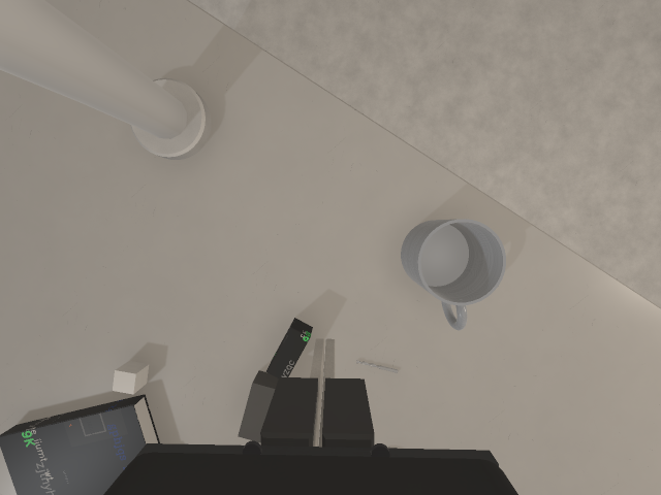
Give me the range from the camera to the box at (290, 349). The estimated depth of the box at (290, 349) from the camera is 361 mm.
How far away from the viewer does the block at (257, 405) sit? From the viewpoint of this photo, the block at (257, 405) is 373 mm away.
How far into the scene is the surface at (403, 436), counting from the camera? Seen from the camera, the surface at (403, 436) lies at a depth of 405 mm.
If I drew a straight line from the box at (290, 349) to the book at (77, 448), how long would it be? The actual distance between the box at (290, 349) and the book at (77, 448) is close to 304 mm.
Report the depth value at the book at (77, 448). The book at (77, 448) sits 391 mm from the camera.
